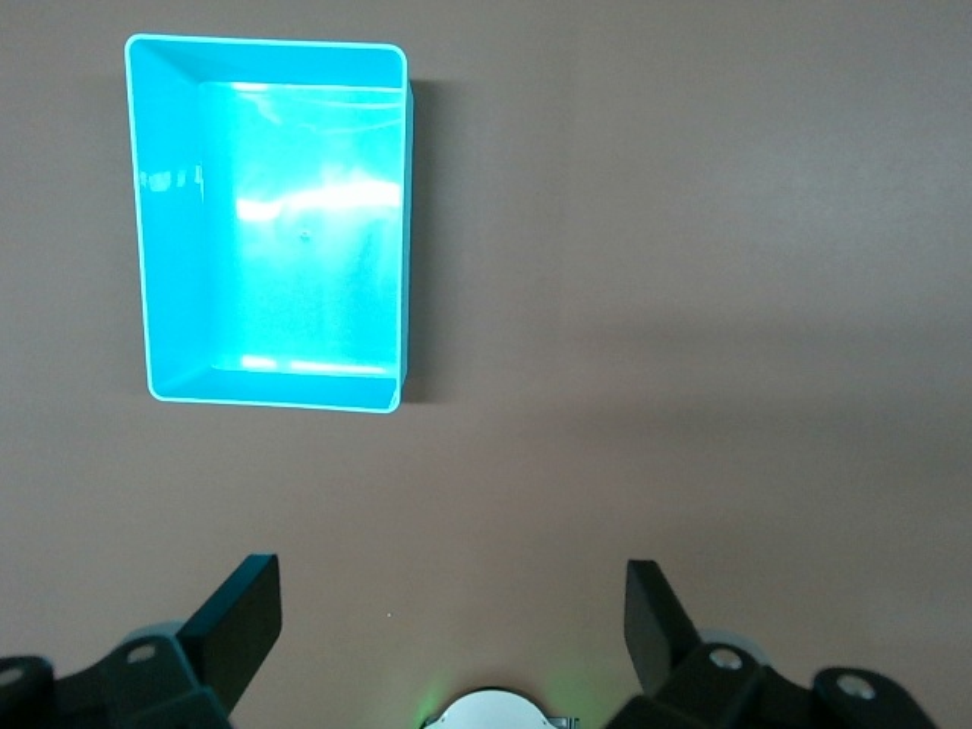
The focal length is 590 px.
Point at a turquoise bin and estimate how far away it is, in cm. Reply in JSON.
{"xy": [271, 145], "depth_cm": 60.2}
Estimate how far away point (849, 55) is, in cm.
57.3
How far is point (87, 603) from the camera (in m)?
0.712
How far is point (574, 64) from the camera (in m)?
0.580
